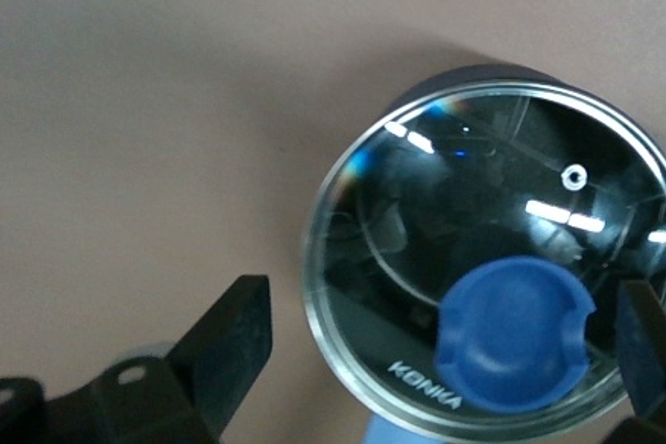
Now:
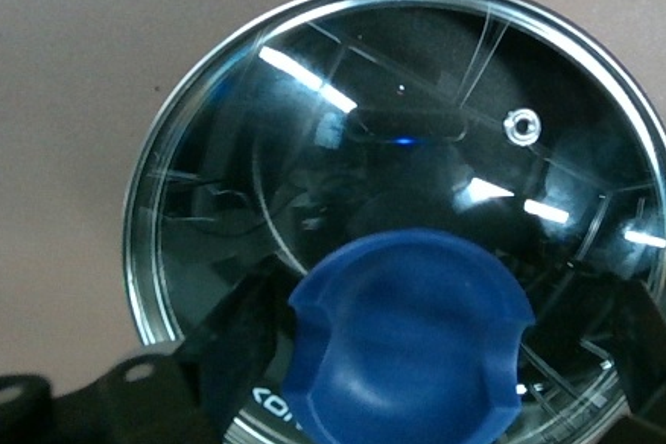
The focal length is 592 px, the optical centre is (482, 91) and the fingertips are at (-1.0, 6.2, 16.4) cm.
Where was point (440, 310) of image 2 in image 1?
[532, 307]
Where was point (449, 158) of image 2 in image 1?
[524, 201]
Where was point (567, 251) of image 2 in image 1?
[604, 254]
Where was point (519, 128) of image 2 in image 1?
[571, 178]
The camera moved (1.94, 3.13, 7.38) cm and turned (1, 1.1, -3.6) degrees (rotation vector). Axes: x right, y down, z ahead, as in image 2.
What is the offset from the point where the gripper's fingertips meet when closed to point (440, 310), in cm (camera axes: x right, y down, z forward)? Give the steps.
Same point in image 1: (532, 307)
Lens distortion: small
Corrected for the turn = (532, 307) rotated by (-1, -1.1, 3.6) degrees = (507, 321)
Parallax in x = 507 - 440 = 67 px
Pixels from centre = 507 - 482 = 25 px
Depth = (focal length * move right - pixels from centre * move ahead) / parallax = (592 * 1.94 - 25 * 7.38) / 67 = (1148.48 - 184.5) / 67 = 963.98 / 67 = 14.4 cm
Right of the camera = (x - centre x) * depth / focal length = (440 - 482) * 14.4 / 592 = -1.0 cm
Down from the camera = (y - centre y) * depth / focal length = (310 - 91) * 14.4 / 592 = 5.3 cm
From the fingertips = (right, down, depth) - fingertips = (-1.0, 5.3, 14.4) - (-1.0, 6.2, 16.4) = (0.0, -0.9, -2.0) cm
Would closing now pinch that exact spot? maybe
